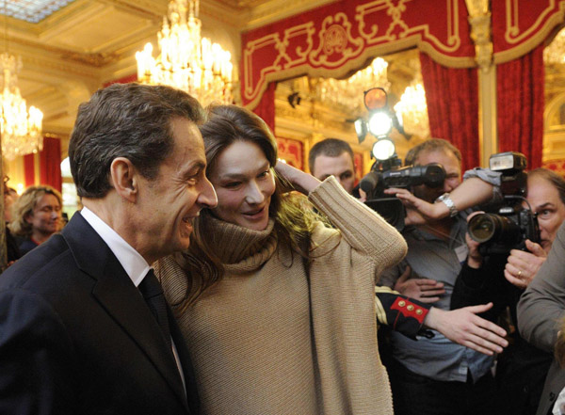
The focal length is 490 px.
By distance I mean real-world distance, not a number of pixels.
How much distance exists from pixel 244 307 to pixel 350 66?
4.17 meters

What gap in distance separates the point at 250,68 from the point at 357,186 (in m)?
4.04

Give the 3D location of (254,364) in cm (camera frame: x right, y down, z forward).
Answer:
(-6, 33, 102)

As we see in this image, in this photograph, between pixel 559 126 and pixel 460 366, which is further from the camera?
pixel 559 126

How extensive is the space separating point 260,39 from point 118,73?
2691 millimetres

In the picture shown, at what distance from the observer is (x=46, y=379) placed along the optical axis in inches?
25.2

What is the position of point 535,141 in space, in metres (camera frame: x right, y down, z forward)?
(2.10, -0.55, 4.07)

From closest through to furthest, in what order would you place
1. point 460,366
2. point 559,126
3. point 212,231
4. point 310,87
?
point 212,231 < point 460,366 < point 310,87 < point 559,126

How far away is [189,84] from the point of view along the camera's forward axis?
4.32 m

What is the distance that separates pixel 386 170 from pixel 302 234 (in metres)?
0.75

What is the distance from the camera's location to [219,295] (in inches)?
41.1

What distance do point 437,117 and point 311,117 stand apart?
195 inches

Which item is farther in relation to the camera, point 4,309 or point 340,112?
point 340,112

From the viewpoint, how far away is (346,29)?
16.1ft

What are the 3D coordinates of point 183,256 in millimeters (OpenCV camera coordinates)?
(-216, 106, 1064)

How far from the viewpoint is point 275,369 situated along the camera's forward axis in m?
1.04

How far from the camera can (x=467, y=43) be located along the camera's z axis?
4270 mm

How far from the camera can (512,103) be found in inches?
163

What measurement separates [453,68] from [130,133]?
13.6ft

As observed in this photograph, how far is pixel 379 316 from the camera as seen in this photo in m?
1.52

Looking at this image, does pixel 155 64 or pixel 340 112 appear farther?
pixel 340 112

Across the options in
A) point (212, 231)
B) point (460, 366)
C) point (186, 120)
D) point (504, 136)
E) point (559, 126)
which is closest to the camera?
point (186, 120)

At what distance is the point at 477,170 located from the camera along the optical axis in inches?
70.6
